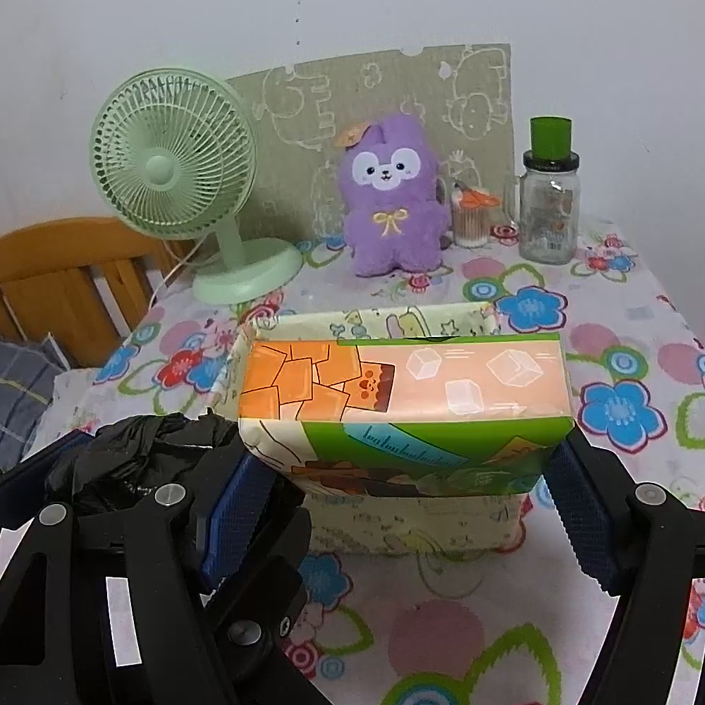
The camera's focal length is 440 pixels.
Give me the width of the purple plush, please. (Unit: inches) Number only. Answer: 4.8
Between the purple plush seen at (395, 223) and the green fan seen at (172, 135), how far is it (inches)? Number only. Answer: 11.5
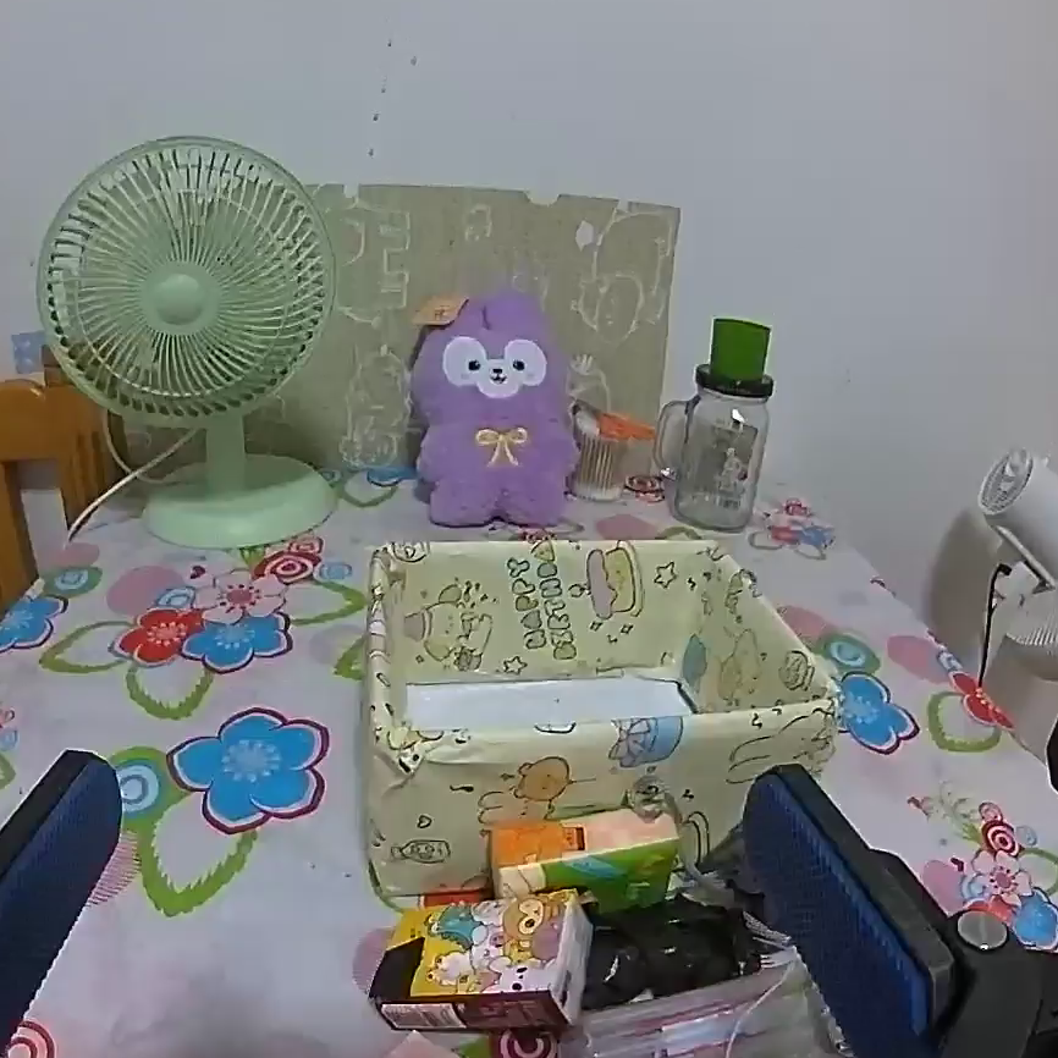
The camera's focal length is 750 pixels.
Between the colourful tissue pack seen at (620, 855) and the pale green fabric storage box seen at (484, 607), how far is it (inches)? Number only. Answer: 6.8
